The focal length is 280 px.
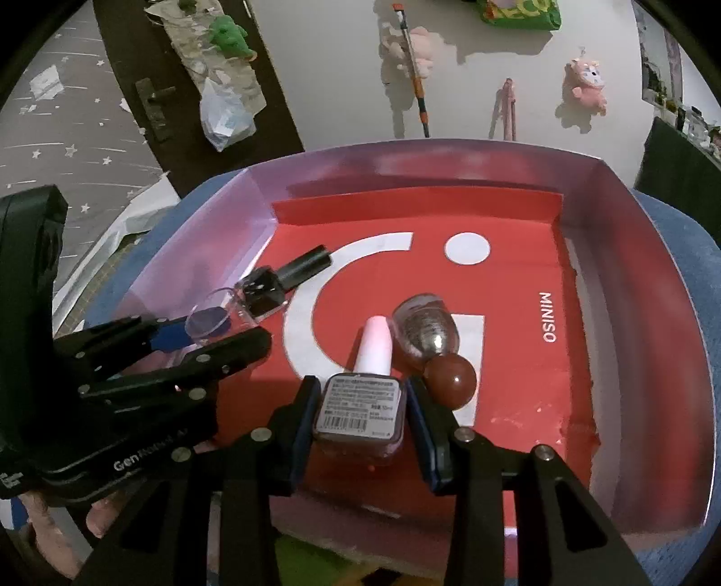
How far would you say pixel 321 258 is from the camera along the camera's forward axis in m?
0.20

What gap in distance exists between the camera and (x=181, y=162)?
2.244 feet

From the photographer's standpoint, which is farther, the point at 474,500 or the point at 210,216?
the point at 210,216

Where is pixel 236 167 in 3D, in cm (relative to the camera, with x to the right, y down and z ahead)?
(-50.6, -58.8, 92.7)

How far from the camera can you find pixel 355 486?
0.11 m

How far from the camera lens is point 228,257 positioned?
0.779 feet

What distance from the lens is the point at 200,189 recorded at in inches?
19.36

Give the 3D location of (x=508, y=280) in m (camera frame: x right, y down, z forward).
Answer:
(0.094, -0.021, 0.159)

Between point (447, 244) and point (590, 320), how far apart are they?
0.375 ft

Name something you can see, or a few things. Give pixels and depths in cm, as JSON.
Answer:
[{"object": "pink-capped nail polish bottle", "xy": [361, 406], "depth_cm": 10.3}, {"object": "silver bottle", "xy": [426, 329], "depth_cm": 12.7}, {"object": "round brown cap", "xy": [451, 380], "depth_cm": 11.2}]

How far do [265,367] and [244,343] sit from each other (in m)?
0.04

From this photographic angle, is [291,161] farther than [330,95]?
No

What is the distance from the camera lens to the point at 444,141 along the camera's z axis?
0.17 m

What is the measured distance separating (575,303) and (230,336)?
20.2 cm

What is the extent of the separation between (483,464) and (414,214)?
7.64 inches

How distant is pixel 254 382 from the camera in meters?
0.16

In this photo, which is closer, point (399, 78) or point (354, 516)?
point (354, 516)

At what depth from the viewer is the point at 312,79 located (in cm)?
96.2
